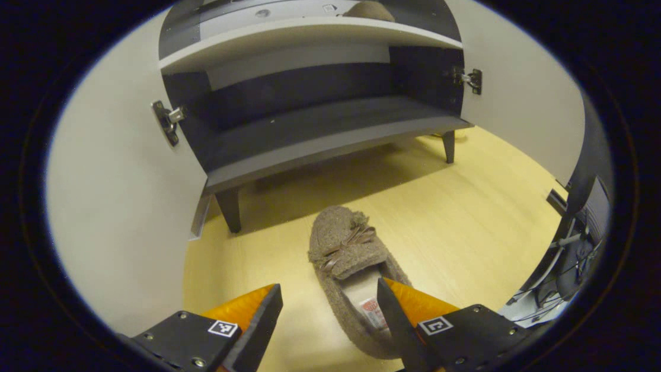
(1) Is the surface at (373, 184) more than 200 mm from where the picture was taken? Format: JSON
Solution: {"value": true}
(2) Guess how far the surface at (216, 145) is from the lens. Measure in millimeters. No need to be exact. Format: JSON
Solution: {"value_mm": 310}
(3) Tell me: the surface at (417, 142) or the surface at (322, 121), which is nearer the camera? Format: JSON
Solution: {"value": "surface at (322, 121)"}
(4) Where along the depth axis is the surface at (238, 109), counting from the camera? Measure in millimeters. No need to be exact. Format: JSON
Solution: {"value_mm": 387}
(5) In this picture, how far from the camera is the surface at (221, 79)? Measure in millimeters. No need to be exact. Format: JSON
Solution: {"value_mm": 351}
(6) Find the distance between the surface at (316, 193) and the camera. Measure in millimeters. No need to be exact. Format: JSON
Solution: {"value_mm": 349}
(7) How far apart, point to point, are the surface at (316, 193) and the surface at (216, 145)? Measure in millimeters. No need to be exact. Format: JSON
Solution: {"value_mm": 224}
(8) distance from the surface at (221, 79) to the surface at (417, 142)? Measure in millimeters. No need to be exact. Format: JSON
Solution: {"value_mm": 554}
